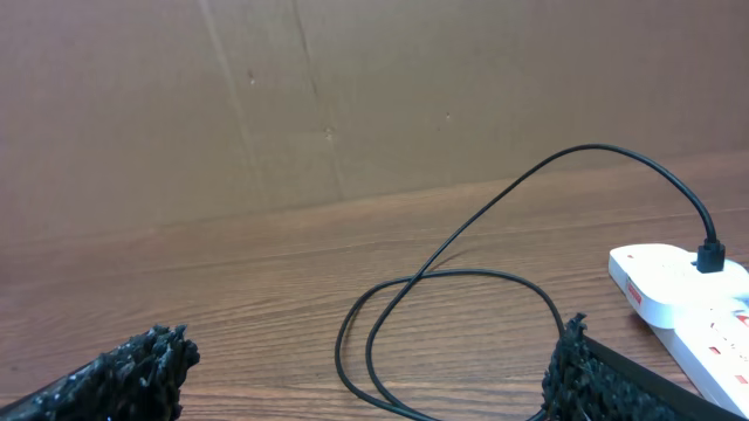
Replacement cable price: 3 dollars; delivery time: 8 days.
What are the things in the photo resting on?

a brown wooden tabletop

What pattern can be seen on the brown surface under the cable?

wood grain

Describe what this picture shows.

Two dark, rough-textured gripper fingers reach in from the bottom of the view over a wooden surface, where a looped black cable is plugged into a white power strip.

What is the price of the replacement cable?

3 dollars

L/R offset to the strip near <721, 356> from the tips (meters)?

0.224 m right

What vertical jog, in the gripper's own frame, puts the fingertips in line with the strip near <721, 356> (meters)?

0.116 m down

